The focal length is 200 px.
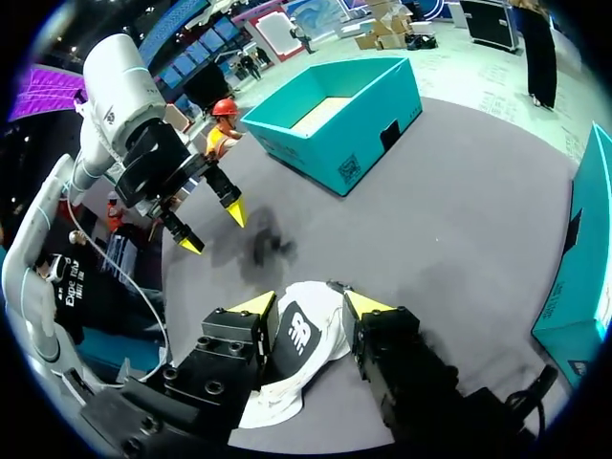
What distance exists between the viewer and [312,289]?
19.8 centimetres

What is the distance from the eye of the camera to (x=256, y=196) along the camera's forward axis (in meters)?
0.509

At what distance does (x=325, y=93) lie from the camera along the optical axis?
599 mm

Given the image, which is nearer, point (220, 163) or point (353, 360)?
point (353, 360)

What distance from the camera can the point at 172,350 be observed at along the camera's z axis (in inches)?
15.16

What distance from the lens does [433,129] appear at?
1.099ft

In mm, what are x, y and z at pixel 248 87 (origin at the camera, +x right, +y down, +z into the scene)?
(-2170, -4627, 5745)

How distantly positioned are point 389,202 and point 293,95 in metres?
0.476

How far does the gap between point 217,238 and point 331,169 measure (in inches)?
14.56

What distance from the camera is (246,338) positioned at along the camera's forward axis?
0.073 meters

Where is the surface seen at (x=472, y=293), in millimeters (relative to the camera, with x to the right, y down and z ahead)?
(203, 91, 181)

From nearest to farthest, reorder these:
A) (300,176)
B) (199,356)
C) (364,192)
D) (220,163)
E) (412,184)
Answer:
1. (199,356)
2. (412,184)
3. (364,192)
4. (300,176)
5. (220,163)

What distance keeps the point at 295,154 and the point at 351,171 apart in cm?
11.0

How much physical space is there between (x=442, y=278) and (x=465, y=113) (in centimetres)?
37.5

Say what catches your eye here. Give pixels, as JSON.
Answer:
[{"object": "sneaker", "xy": [301, 338]}]

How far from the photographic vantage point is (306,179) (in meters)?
0.444

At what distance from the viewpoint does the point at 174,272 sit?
56.5 centimetres

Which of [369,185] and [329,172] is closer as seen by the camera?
[329,172]
